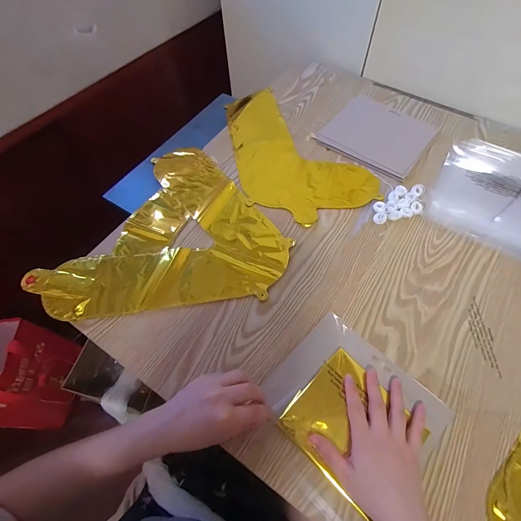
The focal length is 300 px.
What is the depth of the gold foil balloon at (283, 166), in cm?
60.7
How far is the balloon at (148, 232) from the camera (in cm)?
52.0
